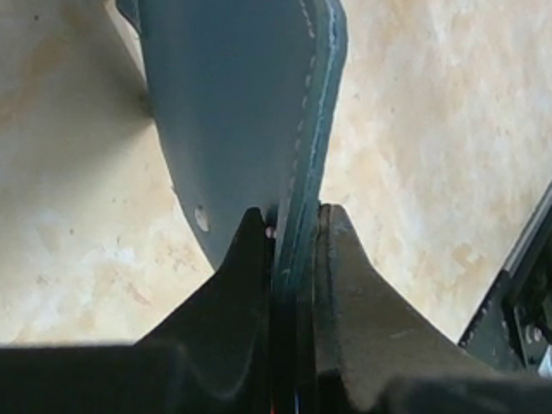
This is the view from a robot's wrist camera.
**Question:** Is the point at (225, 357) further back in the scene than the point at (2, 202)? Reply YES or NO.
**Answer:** NO

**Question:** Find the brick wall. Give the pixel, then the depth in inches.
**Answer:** I'd need a view that shows the brick wall, and this one doesn't.

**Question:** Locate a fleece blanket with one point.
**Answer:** No fleece blanket in view, so I can't say.

